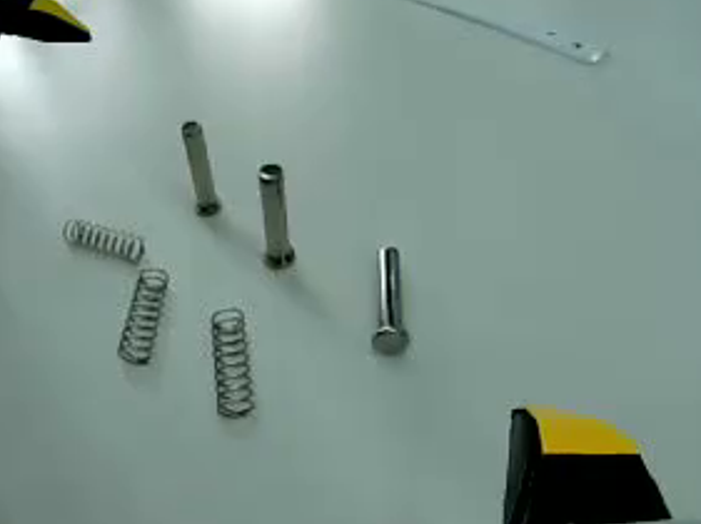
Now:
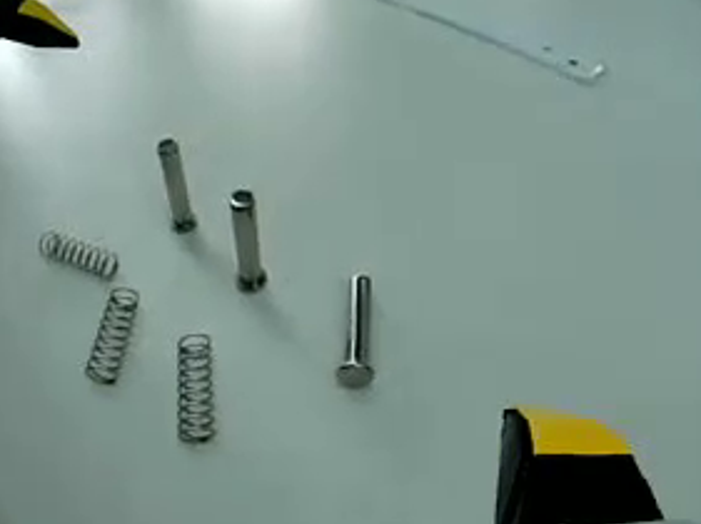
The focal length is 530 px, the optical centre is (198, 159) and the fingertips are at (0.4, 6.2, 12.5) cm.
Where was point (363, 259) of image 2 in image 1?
[388, 233]
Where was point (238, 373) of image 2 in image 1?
[271, 347]
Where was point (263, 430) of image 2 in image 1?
[298, 402]
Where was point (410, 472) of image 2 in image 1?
[449, 436]
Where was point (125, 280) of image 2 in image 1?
[153, 263]
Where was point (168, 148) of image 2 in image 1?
[192, 130]
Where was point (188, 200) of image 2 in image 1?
[212, 183]
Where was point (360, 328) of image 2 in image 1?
[391, 297]
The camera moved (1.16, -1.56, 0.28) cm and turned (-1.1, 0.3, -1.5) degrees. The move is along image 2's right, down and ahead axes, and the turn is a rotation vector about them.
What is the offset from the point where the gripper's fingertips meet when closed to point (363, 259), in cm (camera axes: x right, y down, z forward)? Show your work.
Match in image 1: (388, 233)
Lens distortion: small
With the camera's turn undone = (388, 233) rotated by (1.1, -0.3, 1.5) degrees = (383, 227)
Disparity in y = 227 − 259 = -32 px
Pixels from centre = 227 − 159 = 68 px
Depth = (focal length × move down − pixels from centre × move ahead) ÷ disparity = (530 × (-1.56) − 68 × 0.28) ÷ (-32) = (-826.8 − 19.04) ÷ (-32) = -845.84 ÷ (-32) = 26.4 cm
Right of the camera ≈ 8.6 cm
Down from the camera ≈ 5.2 cm
Offset = (right, down, depth) − fingertips = (8.6, 5.2, 26.4) − (0.4, 6.2, 12.5) = (8.2, -1.0, 13.9) cm
Would the fingertips close on that exact spot? no
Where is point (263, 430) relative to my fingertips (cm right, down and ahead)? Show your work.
Match in image 1: (298, 402)
Lens distortion: too large to triangulate
Depth by eye ≈ 20.2 cm
Right of the camera ≈ 2.7 cm
Down from the camera ≈ 11.4 cm
Offset = (right, down, depth) − fingertips = (2.7, 11.4, 20.2) − (0.4, 6.2, 12.5) = (2.3, 5.2, 7.7) cm
Would the fingertips close on that exact spot? no
